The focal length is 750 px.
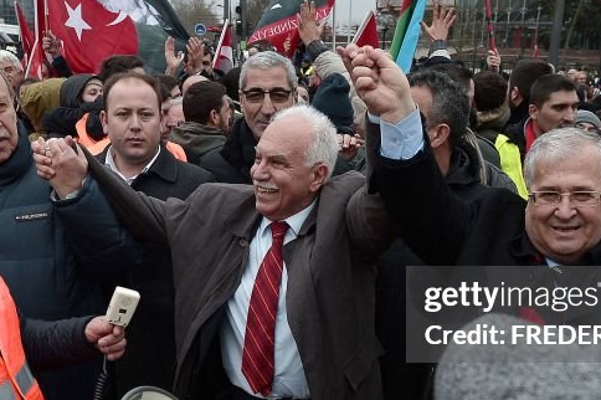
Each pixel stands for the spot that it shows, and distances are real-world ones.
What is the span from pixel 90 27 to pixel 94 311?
2.50 m

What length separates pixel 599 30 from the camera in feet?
98.1

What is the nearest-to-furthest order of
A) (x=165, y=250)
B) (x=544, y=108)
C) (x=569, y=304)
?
(x=569, y=304) < (x=165, y=250) < (x=544, y=108)

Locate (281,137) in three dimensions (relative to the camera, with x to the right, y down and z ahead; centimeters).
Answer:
(-7, -22, 257)

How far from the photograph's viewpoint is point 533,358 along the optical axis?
1.05m

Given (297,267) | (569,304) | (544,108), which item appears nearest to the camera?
(569,304)

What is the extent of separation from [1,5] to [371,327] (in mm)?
55578

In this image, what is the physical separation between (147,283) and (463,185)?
1366mm

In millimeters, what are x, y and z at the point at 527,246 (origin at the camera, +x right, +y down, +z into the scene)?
(666, 136, 2243)

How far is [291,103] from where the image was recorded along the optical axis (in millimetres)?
4198

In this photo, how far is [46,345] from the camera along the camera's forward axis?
7.69 feet

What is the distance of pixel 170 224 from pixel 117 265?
0.25 meters

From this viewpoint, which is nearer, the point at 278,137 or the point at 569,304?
the point at 569,304

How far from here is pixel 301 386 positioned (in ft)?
8.47

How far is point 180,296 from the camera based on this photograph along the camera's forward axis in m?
2.73

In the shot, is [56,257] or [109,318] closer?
[109,318]

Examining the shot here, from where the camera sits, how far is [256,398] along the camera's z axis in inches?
104

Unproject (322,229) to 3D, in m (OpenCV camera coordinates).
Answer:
(0.07, 0.10, 2.56)

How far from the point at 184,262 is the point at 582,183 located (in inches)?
54.9

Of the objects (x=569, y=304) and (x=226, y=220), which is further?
(x=226, y=220)

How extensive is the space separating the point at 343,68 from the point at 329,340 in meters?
2.95

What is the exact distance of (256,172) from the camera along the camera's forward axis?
261cm

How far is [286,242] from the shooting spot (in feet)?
8.62
